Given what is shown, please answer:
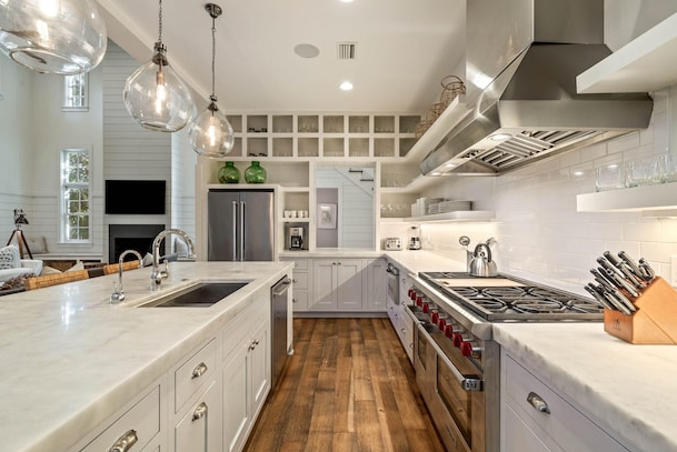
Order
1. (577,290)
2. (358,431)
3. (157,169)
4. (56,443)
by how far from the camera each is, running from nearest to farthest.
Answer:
(56,443), (577,290), (358,431), (157,169)

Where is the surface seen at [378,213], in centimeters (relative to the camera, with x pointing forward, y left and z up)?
(497, -58, 17)

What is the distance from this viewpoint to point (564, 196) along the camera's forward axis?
1837mm

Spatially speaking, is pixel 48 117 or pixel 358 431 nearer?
pixel 358 431

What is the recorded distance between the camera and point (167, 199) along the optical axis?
747 cm

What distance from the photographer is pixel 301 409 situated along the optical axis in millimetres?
2337

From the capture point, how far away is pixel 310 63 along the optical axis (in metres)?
3.50

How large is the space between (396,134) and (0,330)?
14.8 ft

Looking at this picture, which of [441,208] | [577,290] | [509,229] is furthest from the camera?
[441,208]

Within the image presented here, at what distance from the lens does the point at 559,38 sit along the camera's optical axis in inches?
57.8

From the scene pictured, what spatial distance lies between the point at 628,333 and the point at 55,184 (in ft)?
33.4

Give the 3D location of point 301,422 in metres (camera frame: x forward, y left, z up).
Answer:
(2.18, 0.23, -1.24)

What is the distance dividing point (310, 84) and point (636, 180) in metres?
3.50

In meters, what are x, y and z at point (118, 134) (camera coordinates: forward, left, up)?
(7.62, 4.74, 1.96)

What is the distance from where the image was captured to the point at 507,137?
1.51 metres

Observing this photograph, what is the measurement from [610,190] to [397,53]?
2.63 metres

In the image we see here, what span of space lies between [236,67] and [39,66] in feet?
8.06

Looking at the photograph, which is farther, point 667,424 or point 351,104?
point 351,104

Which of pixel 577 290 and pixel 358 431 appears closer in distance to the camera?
pixel 577 290

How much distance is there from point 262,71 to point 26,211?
745cm

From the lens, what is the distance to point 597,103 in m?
1.34

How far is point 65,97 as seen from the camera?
8081 mm

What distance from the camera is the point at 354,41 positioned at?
10.2ft
